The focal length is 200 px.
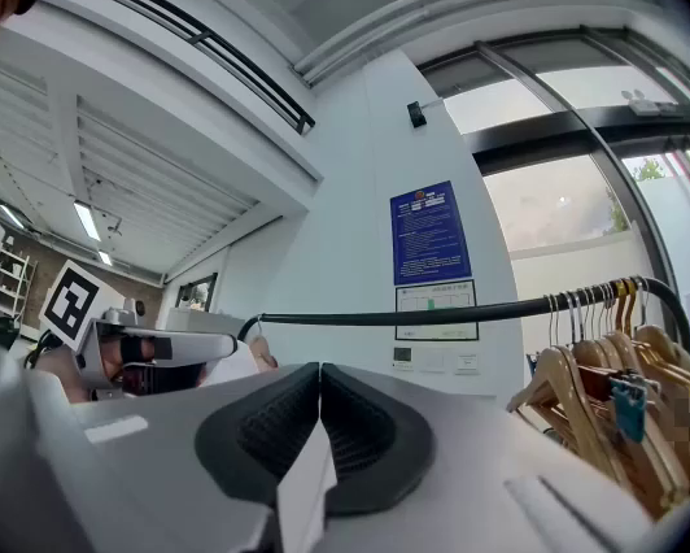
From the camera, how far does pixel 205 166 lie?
36.22 inches

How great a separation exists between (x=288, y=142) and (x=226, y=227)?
1.372 metres

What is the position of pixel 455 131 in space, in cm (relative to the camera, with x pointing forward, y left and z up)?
(82.7, -60.4, 75.7)

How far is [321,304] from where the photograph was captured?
100.4cm

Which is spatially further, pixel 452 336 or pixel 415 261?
pixel 415 261

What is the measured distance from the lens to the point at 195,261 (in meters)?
2.628

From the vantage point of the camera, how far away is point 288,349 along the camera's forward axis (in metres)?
1.038

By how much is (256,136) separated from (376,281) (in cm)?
113.9

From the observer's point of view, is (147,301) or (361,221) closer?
(361,221)

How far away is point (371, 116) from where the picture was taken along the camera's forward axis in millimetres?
1277

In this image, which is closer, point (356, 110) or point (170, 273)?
point (356, 110)

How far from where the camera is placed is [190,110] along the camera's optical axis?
2.086 feet

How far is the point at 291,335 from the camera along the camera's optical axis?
106.0 cm

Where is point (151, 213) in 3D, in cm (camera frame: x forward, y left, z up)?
(165.7, 232.6, 74.7)

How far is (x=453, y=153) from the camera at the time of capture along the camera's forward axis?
0.809 m

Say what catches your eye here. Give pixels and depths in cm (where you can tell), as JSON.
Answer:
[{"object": "white cloth", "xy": [304, 499]}, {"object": "rail", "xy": [435, 318], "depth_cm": 30.2}]

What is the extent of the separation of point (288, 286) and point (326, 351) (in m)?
0.504

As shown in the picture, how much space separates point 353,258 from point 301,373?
89.1 cm
